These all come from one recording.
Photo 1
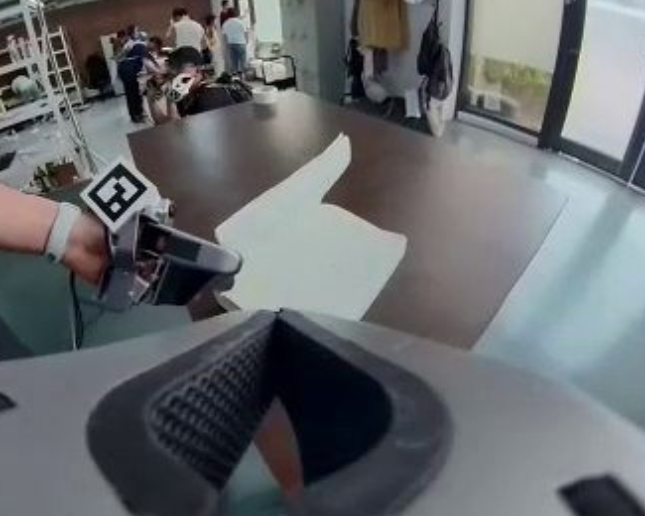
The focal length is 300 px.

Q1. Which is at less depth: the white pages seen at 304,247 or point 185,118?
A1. The white pages seen at 304,247.

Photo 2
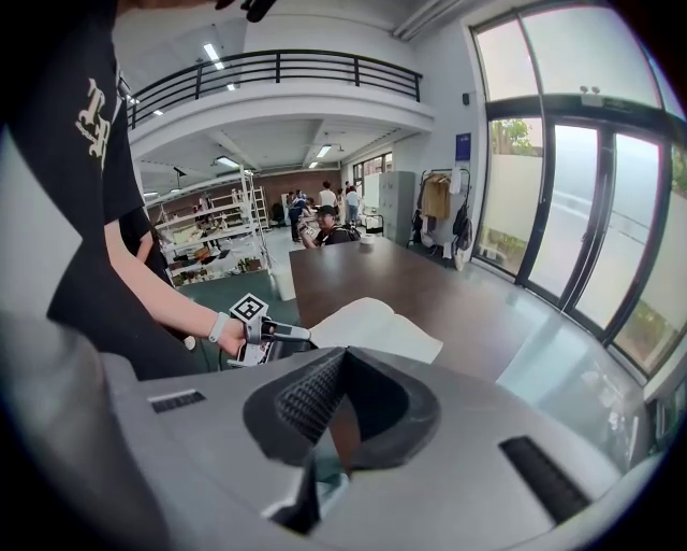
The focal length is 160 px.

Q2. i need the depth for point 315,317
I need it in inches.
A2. 22 inches.

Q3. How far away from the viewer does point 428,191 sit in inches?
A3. 97 inches.

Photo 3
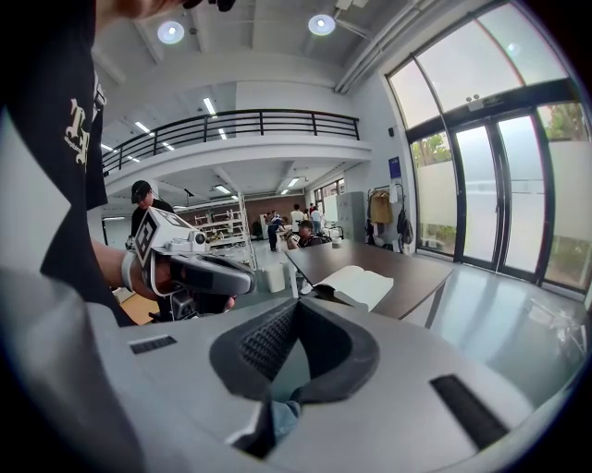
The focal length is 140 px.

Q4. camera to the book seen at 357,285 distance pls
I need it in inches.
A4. 24 inches.

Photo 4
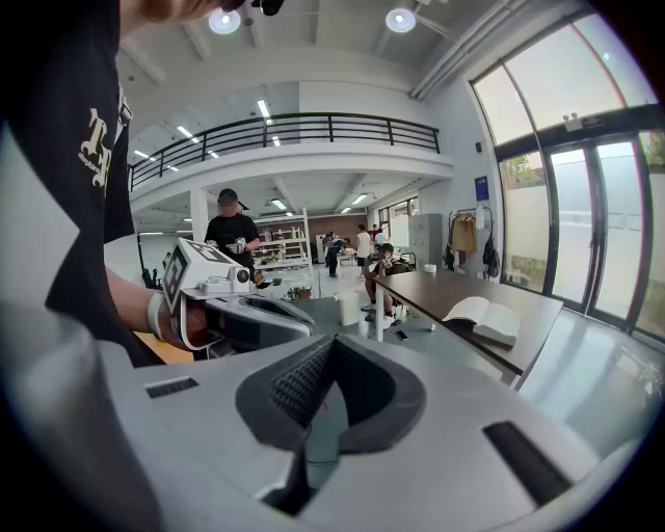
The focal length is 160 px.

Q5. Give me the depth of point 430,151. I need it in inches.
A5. 117 inches.

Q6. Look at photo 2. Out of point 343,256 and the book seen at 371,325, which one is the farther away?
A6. Point 343,256.

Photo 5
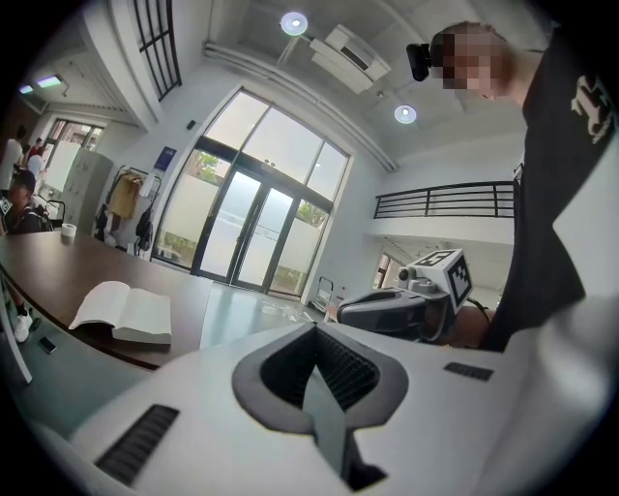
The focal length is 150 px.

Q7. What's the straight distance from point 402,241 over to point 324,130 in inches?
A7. 159 inches.

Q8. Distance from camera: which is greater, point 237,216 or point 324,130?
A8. Point 324,130.

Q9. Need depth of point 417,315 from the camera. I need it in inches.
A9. 5 inches.

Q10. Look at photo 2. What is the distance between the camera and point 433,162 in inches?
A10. 102 inches.

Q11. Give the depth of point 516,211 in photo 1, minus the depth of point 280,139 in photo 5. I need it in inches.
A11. -97 inches.

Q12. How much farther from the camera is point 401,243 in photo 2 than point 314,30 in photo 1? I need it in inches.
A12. 37 inches.

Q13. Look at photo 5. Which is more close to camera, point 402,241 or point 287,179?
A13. Point 287,179.

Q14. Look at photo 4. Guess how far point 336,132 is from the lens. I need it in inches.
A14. 104 inches.

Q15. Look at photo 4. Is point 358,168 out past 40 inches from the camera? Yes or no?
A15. Yes.

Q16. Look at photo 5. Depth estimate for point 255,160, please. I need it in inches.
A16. 112 inches.

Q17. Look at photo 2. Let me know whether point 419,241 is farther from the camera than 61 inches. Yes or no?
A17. Yes.

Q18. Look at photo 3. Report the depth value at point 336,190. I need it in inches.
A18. 215 inches.

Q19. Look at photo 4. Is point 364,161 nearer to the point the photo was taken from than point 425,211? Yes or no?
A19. Yes.

